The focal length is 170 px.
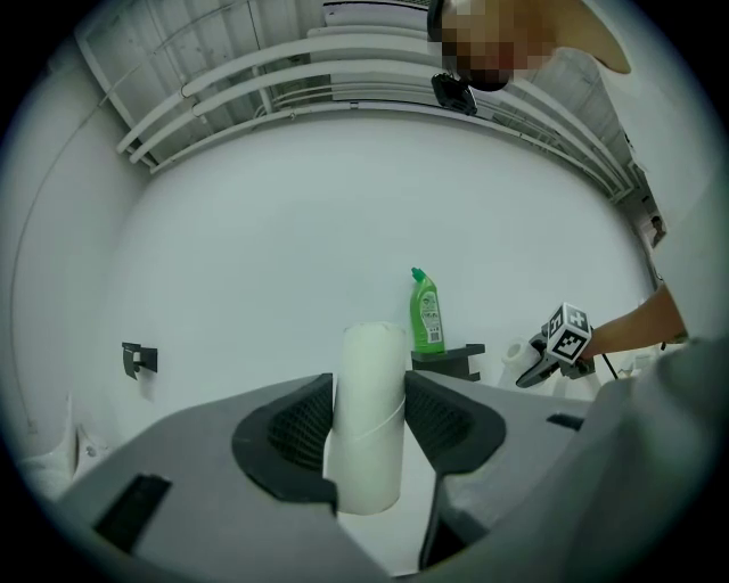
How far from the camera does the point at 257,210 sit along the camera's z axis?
58.9 centimetres

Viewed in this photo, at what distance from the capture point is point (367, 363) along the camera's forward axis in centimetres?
10.2

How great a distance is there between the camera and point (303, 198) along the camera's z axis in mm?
599

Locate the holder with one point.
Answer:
[449,360]

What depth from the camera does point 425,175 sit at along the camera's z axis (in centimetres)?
64.5

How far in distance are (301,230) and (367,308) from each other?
1.152ft

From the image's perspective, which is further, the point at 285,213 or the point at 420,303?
the point at 285,213

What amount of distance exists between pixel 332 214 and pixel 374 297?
1.099 ft

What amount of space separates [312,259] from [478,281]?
54.2 centimetres

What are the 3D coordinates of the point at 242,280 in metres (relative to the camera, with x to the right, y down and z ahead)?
(-0.415, -0.034, 0.501)

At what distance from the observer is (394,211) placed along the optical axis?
1.899ft

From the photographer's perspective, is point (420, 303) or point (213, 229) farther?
point (213, 229)

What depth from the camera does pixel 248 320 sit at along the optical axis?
0.465 meters

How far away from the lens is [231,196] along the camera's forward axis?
622 mm

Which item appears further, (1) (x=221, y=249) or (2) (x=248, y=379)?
(1) (x=221, y=249)

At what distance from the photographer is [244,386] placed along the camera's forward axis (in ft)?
1.338

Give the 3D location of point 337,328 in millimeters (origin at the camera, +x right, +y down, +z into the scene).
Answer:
(-79, 105, 463)

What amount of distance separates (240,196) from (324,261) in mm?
560
